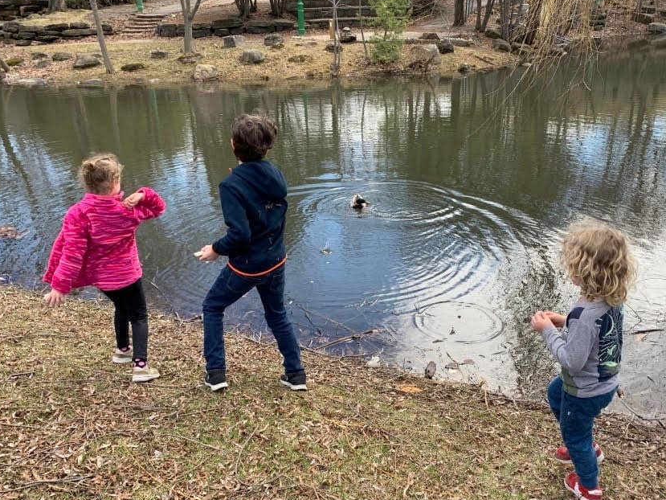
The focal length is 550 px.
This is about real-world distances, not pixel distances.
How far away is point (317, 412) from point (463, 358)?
200 cm

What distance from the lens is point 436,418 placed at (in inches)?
136

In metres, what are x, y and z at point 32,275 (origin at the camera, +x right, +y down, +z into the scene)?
(-3.46, 0.29, 6.52)

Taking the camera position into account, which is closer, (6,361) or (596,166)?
(6,361)

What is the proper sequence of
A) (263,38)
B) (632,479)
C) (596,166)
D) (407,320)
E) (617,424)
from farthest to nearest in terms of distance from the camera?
(263,38), (596,166), (407,320), (617,424), (632,479)

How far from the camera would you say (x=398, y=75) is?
832 inches

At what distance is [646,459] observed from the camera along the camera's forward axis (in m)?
3.05

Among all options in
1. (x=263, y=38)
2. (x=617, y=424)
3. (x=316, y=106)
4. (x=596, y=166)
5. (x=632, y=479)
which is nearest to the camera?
(x=632, y=479)

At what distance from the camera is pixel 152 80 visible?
20486mm

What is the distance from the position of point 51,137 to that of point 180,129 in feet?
9.15

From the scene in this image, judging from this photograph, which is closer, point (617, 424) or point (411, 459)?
point (411, 459)

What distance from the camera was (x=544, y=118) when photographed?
13020mm

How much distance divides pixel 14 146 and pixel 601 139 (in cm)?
1237

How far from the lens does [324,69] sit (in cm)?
2131

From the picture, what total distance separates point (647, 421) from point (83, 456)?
3.63m

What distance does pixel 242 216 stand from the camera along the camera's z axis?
9.59 ft

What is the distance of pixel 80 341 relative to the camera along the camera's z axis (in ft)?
13.9

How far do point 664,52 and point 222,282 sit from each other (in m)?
28.1

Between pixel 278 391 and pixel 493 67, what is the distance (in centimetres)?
2184

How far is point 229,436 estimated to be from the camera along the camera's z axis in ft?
9.77

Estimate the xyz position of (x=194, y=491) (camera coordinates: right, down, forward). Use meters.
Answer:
(-0.65, 1.13, 2.58)

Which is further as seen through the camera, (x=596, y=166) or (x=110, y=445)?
(x=596, y=166)

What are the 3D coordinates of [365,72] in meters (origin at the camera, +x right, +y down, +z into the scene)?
(1.26, -6.86, 21.29)
